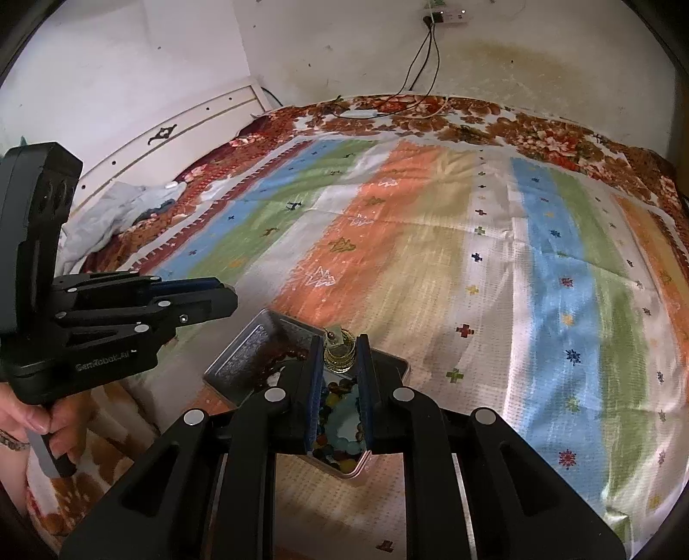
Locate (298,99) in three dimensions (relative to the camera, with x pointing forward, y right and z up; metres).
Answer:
(1.075, -0.226, 0.905)

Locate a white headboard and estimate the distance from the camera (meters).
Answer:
[172,129], 0.765 meters

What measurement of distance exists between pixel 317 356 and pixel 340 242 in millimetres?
302

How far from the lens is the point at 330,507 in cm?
15.2

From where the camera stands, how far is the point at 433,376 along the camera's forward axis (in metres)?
0.23

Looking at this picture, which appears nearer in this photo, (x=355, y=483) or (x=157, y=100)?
(x=355, y=483)

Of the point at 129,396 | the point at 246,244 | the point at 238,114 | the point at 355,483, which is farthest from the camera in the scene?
the point at 238,114

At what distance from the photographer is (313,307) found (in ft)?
1.03

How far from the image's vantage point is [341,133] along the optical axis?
2.601 ft

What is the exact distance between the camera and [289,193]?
53.2 centimetres

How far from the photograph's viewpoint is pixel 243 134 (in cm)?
96.6

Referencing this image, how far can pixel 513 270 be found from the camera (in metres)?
0.30

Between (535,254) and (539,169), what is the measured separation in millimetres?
386

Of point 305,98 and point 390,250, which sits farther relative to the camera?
point 305,98

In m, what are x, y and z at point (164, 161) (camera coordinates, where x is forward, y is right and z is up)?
(0.765, -0.687, 0.461)

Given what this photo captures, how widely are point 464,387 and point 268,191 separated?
0.54 meters

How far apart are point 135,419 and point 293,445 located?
0.29m

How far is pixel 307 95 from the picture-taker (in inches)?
40.95
